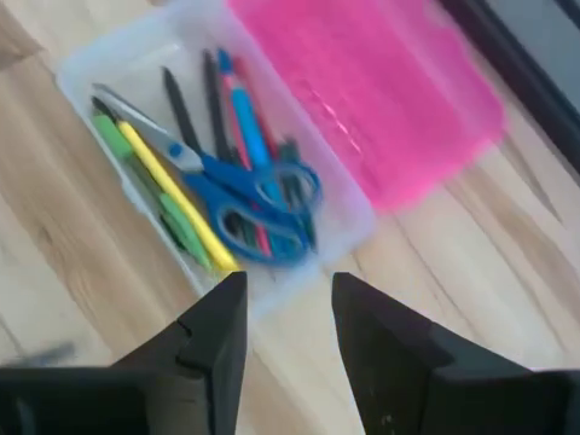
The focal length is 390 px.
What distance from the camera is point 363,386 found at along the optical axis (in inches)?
3.40

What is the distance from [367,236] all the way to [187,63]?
197mm

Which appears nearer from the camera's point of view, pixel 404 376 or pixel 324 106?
pixel 404 376

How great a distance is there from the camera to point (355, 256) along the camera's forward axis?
12.31 inches

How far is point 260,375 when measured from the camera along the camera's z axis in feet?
0.921

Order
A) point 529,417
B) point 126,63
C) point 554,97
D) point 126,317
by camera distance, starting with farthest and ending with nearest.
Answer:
point 554,97
point 126,63
point 126,317
point 529,417

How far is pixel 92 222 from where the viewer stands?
0.889 feet

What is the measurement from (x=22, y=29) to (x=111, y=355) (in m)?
0.255

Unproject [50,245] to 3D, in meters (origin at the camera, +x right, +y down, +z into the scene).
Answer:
(-0.169, 0.020, 0.261)

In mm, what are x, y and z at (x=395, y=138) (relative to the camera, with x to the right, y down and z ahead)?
(86, -65, 335)

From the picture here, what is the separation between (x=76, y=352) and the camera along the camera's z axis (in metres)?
0.254

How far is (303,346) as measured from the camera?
292mm

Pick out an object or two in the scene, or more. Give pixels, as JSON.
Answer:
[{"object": "clear plastic supply box", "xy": [114, 63]}]

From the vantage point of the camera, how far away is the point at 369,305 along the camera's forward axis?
0.085 m

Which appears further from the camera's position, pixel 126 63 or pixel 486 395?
pixel 126 63

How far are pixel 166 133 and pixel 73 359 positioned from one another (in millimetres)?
169

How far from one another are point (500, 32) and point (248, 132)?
25.0 centimetres

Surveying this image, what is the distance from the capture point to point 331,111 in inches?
12.87
